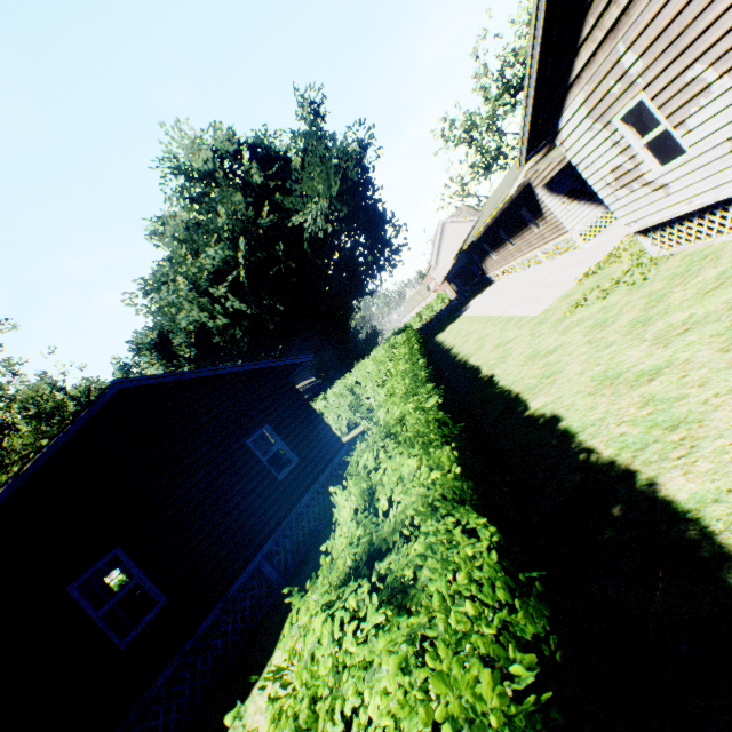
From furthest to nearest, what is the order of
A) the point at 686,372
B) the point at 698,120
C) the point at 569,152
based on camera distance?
1. the point at 569,152
2. the point at 698,120
3. the point at 686,372

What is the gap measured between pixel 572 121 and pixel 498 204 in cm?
1141

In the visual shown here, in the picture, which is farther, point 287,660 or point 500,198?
point 500,198

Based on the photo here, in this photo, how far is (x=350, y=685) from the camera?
169 centimetres

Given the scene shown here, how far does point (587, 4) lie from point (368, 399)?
19.2 metres

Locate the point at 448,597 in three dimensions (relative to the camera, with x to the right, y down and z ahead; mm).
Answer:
(376, 1049, 1658)

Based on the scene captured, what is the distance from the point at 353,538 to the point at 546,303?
14.3m

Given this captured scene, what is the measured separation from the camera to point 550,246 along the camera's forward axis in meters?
21.0

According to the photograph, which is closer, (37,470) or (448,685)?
(448,685)

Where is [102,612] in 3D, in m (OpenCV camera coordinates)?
(-5.14, 4.81, 7.14)

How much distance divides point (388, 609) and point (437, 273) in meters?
63.8

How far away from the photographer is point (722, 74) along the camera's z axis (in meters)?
5.70

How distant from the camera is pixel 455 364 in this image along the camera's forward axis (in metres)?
17.3

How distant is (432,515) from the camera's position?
8.57ft

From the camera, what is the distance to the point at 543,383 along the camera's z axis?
27.7 feet

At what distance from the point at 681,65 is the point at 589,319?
5275 millimetres

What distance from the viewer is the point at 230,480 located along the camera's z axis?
10125 mm

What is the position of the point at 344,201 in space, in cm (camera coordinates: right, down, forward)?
(-158, -1226, 2734)

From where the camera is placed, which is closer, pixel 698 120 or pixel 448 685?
pixel 448 685

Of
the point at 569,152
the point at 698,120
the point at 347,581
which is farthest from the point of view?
the point at 569,152

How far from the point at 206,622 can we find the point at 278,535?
2.62 metres

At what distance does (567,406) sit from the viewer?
6840mm

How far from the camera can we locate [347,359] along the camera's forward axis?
3550 cm
